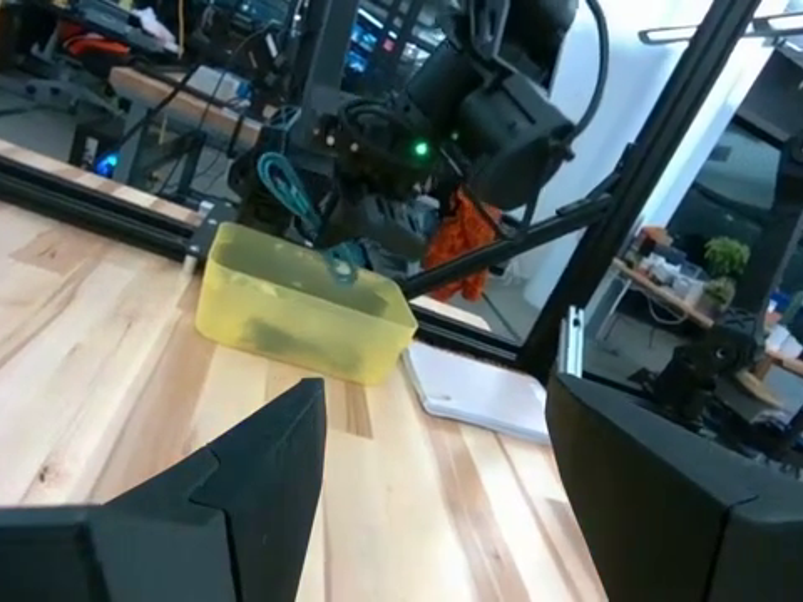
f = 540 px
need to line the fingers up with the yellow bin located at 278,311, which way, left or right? Looks like left.
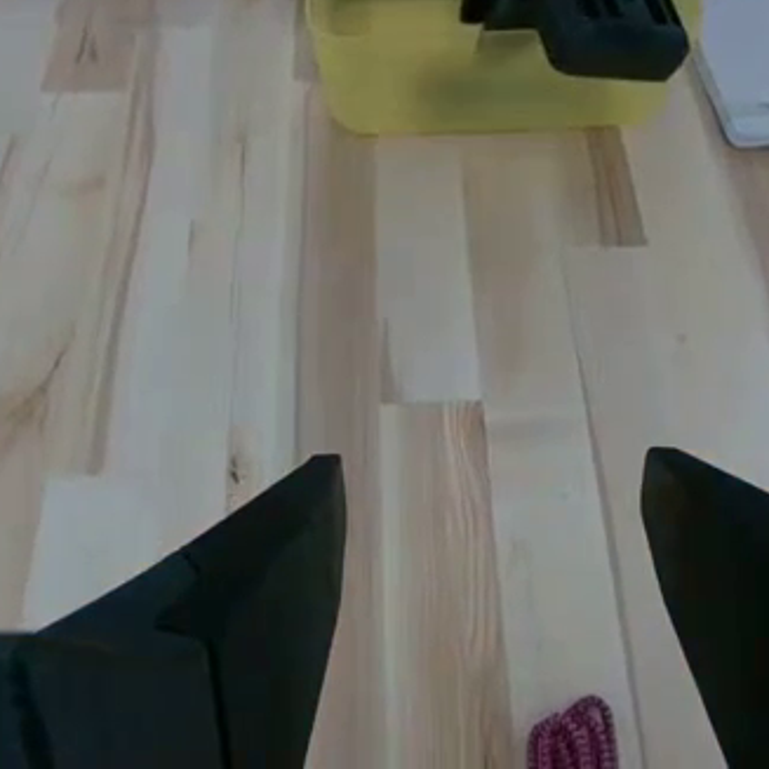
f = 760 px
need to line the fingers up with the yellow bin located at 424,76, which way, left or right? Looks like left.
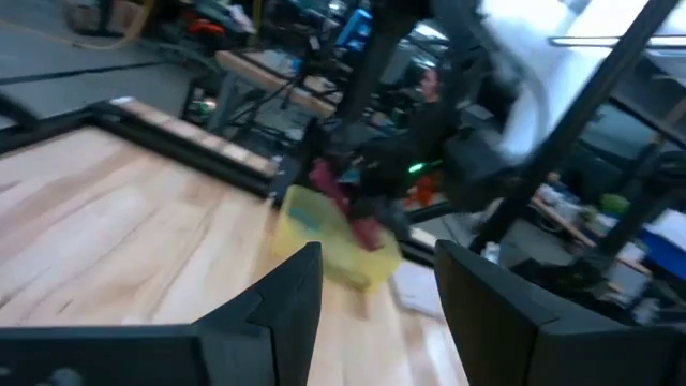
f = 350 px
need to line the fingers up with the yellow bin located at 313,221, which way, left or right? Looks like left.
